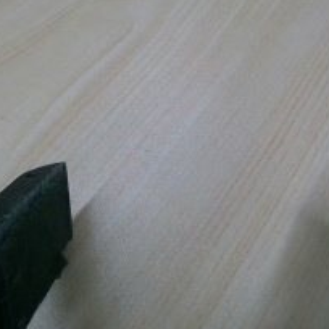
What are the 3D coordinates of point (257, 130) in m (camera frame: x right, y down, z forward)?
(0.032, -0.012, 0.121)

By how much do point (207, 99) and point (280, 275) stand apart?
0.212ft

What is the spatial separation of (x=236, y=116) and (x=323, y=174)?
35 millimetres

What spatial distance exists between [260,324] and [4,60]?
129mm

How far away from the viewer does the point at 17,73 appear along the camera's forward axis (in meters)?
0.135

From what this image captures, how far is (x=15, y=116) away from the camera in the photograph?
125mm

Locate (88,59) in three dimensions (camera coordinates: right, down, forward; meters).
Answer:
(-0.030, -0.041, 0.137)

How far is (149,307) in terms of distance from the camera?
0.313 feet

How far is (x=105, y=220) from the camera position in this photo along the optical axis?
107mm

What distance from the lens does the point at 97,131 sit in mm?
122

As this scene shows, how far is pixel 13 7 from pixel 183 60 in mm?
79

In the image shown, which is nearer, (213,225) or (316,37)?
(213,225)

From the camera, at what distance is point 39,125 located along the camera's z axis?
12.4 cm

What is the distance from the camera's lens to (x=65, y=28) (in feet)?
0.478

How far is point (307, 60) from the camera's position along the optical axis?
135 mm

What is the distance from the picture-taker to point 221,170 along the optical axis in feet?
0.374

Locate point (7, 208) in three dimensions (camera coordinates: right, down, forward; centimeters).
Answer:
(-3.0, 0.9, 6.9)

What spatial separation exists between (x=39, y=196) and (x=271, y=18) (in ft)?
0.402

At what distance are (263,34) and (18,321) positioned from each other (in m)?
0.131

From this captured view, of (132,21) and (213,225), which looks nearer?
(213,225)

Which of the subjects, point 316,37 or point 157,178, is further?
point 316,37
